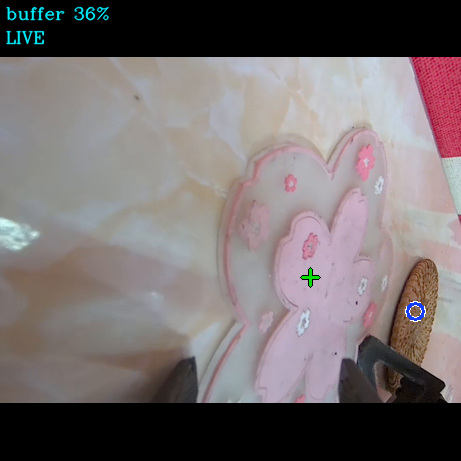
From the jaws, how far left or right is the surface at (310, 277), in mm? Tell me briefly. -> Estimate: 21 millimeters to the right.
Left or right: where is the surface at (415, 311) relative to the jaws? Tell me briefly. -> Easy: right.
